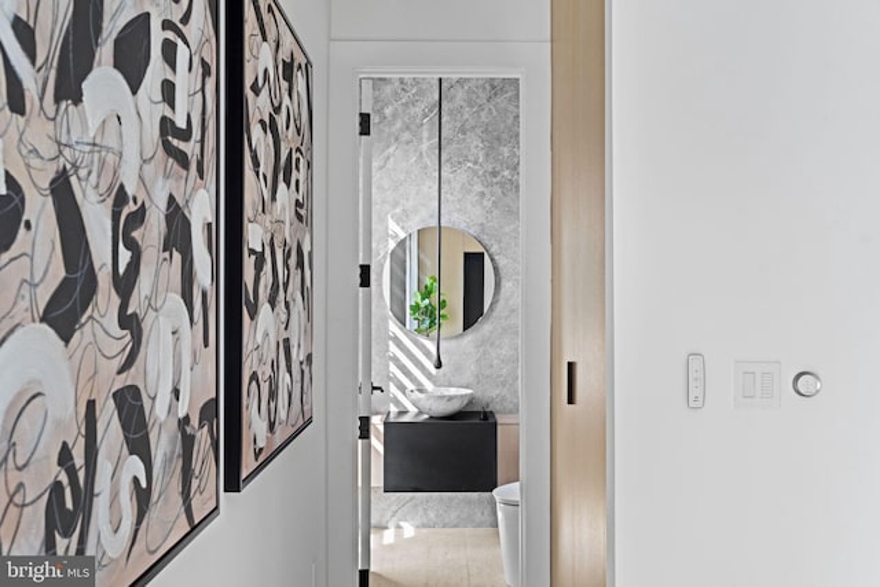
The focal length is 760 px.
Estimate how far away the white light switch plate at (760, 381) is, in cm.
189.7
